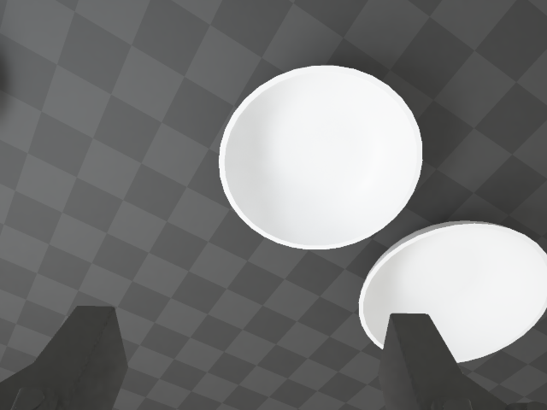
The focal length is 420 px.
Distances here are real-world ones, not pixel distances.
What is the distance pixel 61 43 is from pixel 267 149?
0.421 feet

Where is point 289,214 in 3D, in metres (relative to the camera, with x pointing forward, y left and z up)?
(0.268, -0.010, -0.006)

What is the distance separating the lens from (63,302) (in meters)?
0.33

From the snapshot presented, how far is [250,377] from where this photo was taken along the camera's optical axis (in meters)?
0.37

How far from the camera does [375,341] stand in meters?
0.30

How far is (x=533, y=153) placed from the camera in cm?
25.7

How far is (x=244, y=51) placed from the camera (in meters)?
0.23

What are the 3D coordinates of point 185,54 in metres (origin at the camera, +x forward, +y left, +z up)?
(0.232, 0.049, 0.084)

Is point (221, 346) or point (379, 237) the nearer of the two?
point (379, 237)

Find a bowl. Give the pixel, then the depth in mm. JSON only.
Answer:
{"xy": [320, 157], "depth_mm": 258}

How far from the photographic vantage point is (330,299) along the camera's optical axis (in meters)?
0.32

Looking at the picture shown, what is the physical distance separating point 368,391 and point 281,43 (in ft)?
1.02

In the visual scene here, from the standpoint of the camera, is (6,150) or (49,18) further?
(6,150)

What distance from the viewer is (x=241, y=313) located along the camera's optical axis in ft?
1.09

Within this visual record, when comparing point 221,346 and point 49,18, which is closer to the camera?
point 49,18

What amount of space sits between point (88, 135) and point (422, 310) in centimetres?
26.7

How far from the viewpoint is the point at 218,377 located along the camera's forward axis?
1.232 ft

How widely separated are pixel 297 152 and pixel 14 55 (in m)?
0.17
